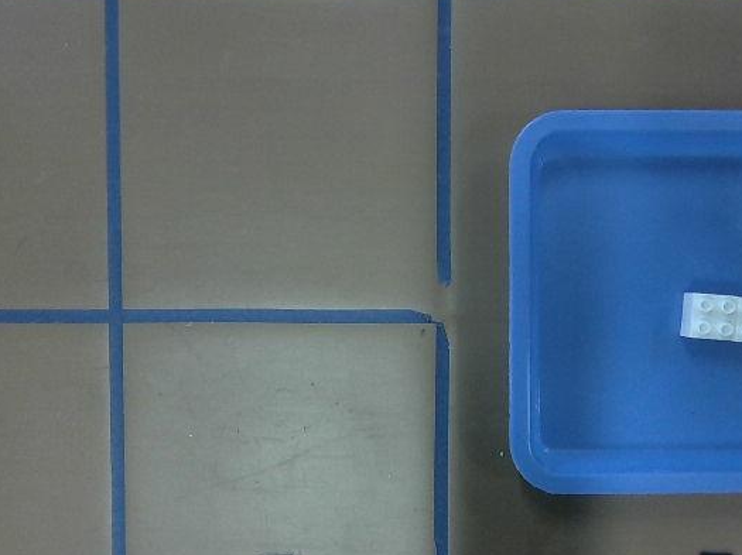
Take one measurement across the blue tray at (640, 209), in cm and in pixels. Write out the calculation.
Real size ≈ 26.3 cm
Edge pixels: (703, 112), (703, 492)
Size in pixels = 492 − 112 = 380 px
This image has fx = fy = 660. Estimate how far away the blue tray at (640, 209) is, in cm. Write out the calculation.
Depth = focal length × real size ÷ size in pixels = 660 × 26.3 ÷ 380 = 45.7 cm
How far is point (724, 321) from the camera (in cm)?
46.4
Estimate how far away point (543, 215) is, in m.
0.479
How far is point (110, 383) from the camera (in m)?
0.483
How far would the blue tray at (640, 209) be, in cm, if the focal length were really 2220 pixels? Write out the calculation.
Depth = focal length × real size ÷ size in pixels = 2220 × 26.3 ÷ 380 = 153.6 cm
